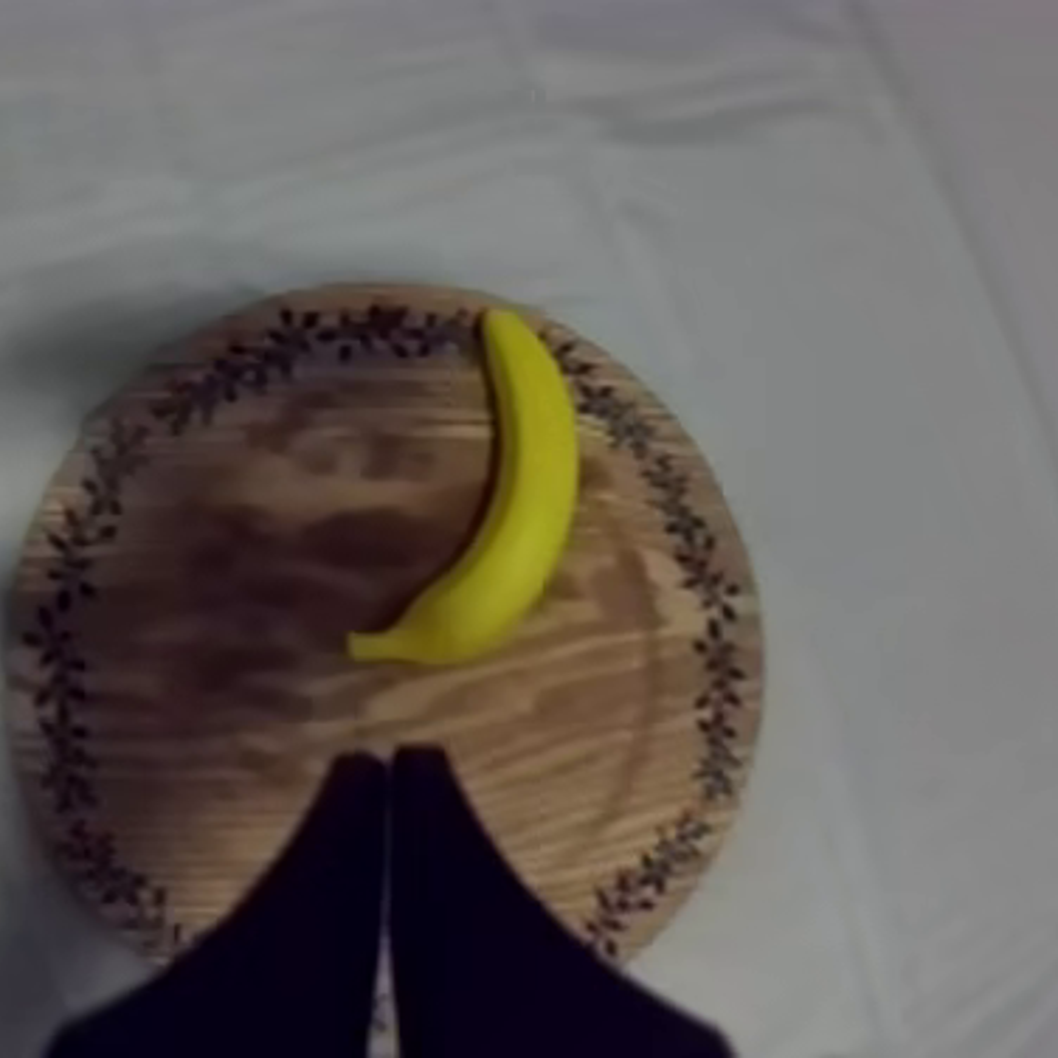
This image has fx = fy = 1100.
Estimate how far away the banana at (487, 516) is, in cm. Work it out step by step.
True span ~ 12.9 cm
Edges: (426, 666), (553, 359)
Span in pixels = sqrt((553 - 426)**2 + (666 - 359)**2) = 332 px
Distance from the camera = focal length * true span / span in pixels = 1100 * 12.9 / 332 = 42.7 cm
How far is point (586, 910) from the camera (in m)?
0.427
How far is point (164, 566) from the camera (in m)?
0.412
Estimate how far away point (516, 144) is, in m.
0.468
